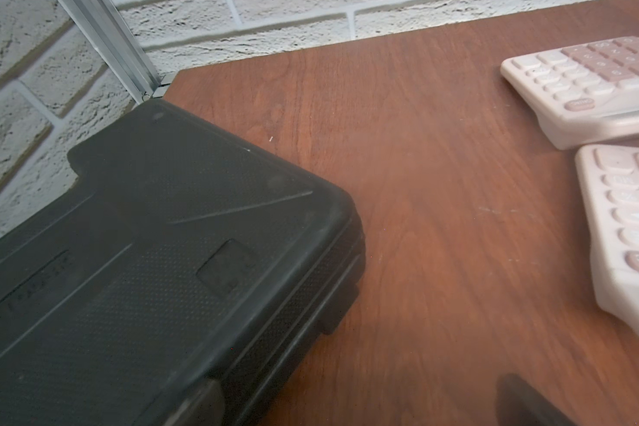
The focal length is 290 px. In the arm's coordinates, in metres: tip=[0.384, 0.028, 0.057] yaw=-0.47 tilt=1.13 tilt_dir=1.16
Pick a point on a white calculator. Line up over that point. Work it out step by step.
White calculator: pixel (614, 88)
Spot straight below the gripper: (375, 408)
Gap right in the image ≈ 0.178 m
Gap up in the image ≈ 0.176 m
Image right, in the arm's axes = (cos(yaw), sin(yaw)) = (cos(-0.47), sin(-0.47)) = (0.892, -0.453)
Image up, in the arm's axes = (-sin(yaw), cos(yaw)) = (0.453, 0.892)
Move = gap right × image right + gap up × image up = 0.178 × (0.892, -0.453) + 0.176 × (0.453, 0.892) = (0.239, 0.076) m
Goal = tip + move = (0.384, 0.028) + (0.239, 0.076) = (0.623, 0.104) m
Distance to move = √(0.239² + 0.076²) = 0.251 m
Lined up to begin with (within 0.02 m)? 0.251 ≥ 0.02, so no
